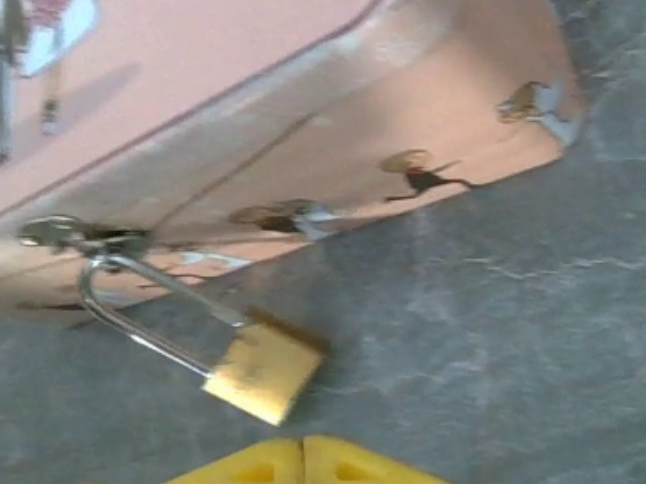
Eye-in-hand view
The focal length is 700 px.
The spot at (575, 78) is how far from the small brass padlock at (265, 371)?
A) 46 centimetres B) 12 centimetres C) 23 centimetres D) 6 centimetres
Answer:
B) 12 centimetres
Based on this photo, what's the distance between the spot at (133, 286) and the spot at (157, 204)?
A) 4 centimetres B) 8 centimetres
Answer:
B) 8 centimetres
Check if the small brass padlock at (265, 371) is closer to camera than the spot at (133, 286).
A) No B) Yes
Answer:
B) Yes
